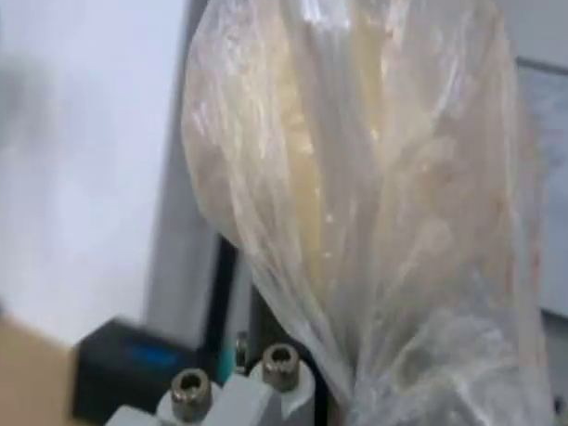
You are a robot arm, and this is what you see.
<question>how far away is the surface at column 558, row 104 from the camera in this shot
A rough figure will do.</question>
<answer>2.52m.</answer>
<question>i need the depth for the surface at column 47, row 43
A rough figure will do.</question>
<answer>0.86m.</answer>
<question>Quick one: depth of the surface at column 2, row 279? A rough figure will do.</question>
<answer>0.92m.</answer>
